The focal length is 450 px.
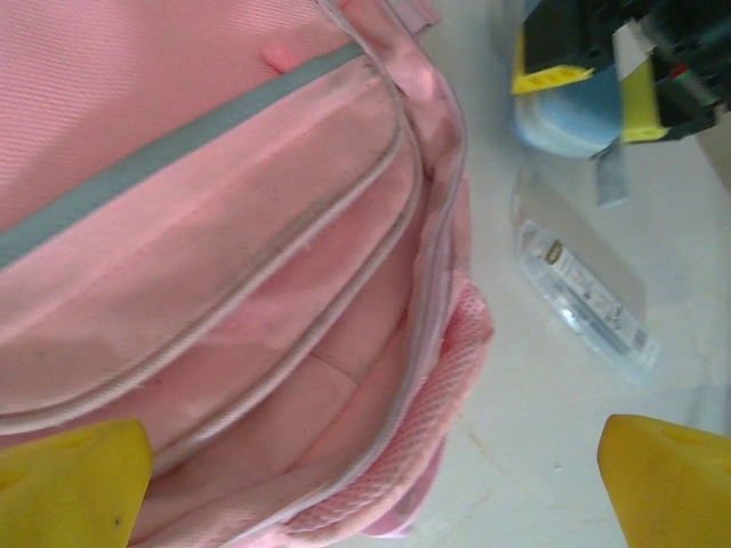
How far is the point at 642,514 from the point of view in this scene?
0.266ft

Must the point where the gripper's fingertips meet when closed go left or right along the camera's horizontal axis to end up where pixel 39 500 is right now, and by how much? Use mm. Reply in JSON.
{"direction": "left", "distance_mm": 50}

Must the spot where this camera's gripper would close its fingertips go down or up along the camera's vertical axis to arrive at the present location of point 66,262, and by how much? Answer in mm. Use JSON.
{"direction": "up", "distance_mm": 38}

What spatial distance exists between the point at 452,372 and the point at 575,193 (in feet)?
0.821

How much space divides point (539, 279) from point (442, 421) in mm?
166

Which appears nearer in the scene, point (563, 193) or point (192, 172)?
point (192, 172)

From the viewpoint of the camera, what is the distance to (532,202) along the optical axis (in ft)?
1.132

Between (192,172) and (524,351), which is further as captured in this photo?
(524,351)

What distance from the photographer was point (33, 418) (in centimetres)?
12.1

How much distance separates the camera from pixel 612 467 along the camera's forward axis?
0.090 meters

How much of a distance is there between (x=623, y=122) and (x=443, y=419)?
0.241 m

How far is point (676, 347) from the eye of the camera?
0.357 m

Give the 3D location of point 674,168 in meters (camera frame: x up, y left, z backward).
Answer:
(0.106, -0.311, -0.449)

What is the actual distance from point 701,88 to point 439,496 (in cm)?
27.3

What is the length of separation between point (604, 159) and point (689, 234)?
15.7 centimetres

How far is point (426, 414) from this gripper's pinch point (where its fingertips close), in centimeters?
9.1

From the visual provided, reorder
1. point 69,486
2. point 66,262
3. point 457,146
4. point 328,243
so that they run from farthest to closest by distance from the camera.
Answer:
point 457,146, point 328,243, point 66,262, point 69,486

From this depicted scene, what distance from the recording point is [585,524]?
0.881ft

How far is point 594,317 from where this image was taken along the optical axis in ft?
1.003

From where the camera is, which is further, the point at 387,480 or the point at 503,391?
the point at 503,391

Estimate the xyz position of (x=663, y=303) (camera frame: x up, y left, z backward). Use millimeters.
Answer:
(-25, -246, -369)

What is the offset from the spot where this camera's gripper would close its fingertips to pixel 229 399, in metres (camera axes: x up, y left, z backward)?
(-0.006, 0.047, -0.054)

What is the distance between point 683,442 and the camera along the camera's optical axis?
7.7cm

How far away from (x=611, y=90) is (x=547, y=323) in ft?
0.521

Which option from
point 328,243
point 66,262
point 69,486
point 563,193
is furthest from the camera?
point 563,193

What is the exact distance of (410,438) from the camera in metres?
0.172

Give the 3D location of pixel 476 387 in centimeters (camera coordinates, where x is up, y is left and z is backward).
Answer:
(-6.9, -6.7, -27.0)
